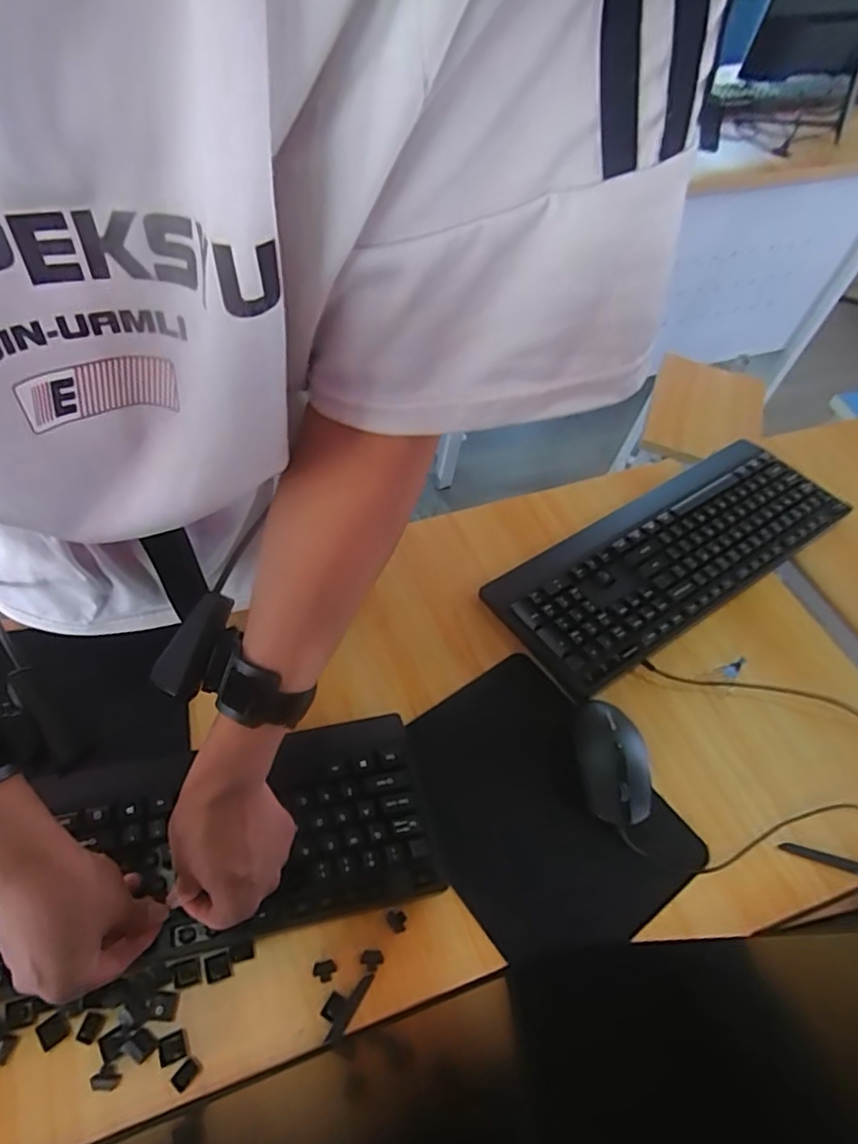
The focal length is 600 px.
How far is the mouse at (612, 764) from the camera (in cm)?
52.7
